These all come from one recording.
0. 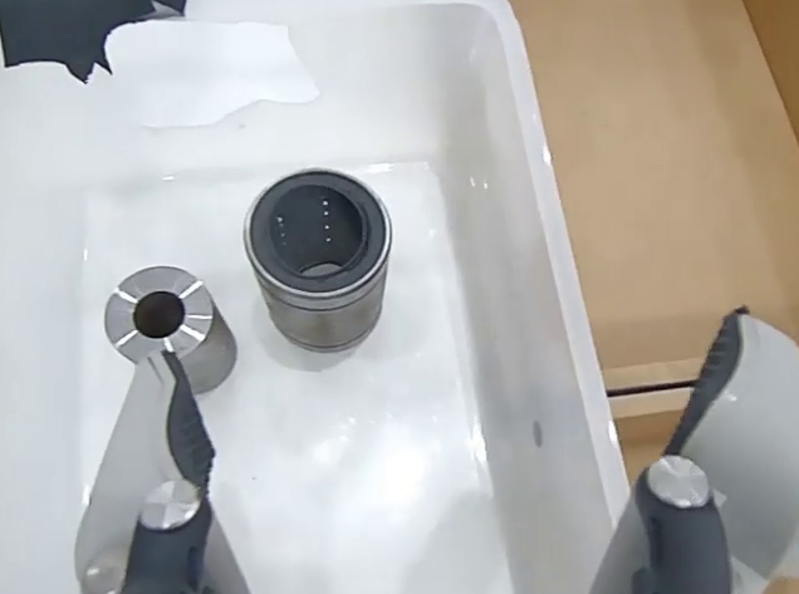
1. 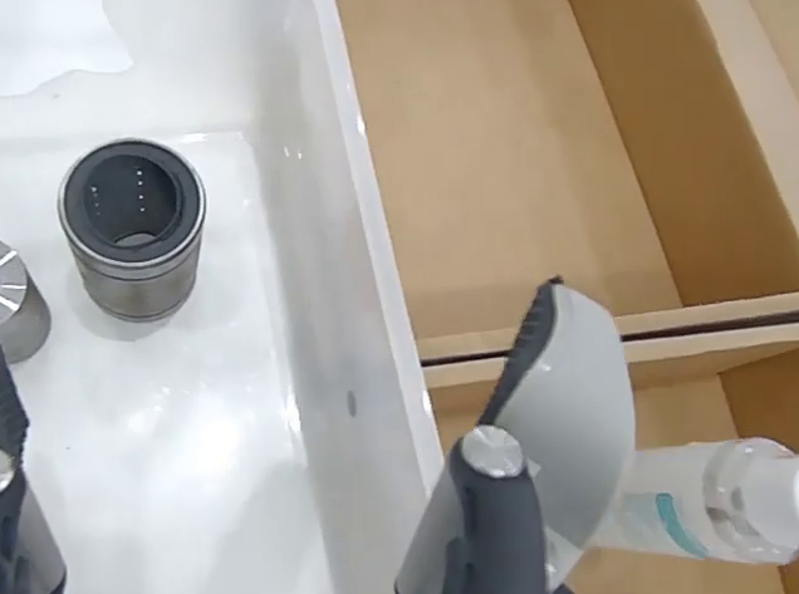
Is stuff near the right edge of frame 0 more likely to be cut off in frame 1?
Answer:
No.
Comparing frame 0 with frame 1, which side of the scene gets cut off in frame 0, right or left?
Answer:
Right.
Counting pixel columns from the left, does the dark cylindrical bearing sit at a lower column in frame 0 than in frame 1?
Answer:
No.
